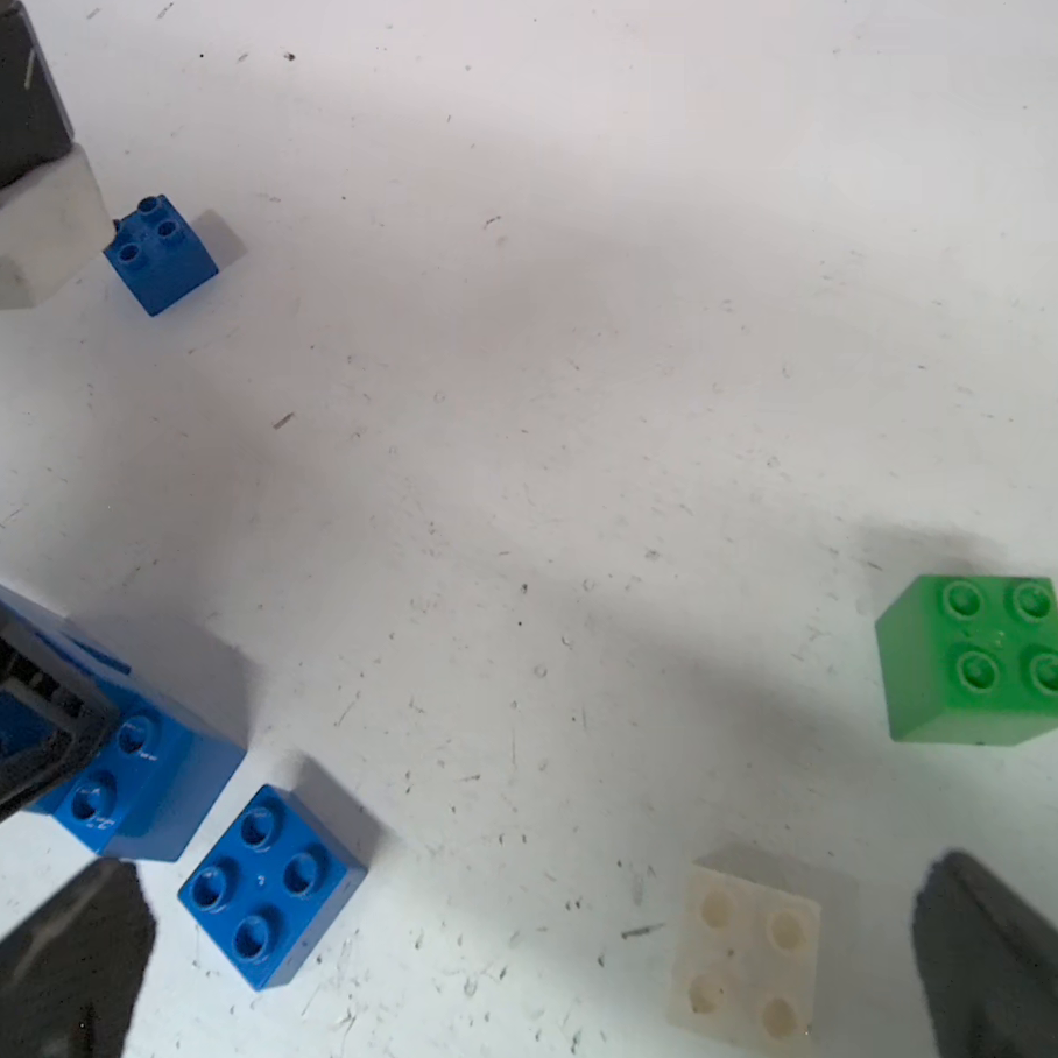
Query: Seen from the reverse side of a transparent slide of this photo, which side of the blue cube seen at (272, 883) is the white brick seen at (749, 947) on: left or right?
Result: Left
Query: Asked which side of the white brick seen at (749, 947) the blue cube seen at (272, 883) is on, which answer would be a lie, left or right?
Result: Right
